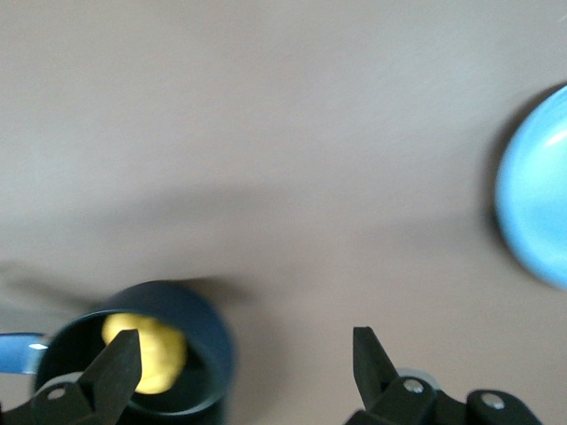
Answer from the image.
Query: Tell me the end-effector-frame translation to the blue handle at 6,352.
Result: left: 8.4 in, down: 3.3 in, forward: 5.3 in
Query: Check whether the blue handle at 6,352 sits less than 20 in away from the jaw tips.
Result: yes
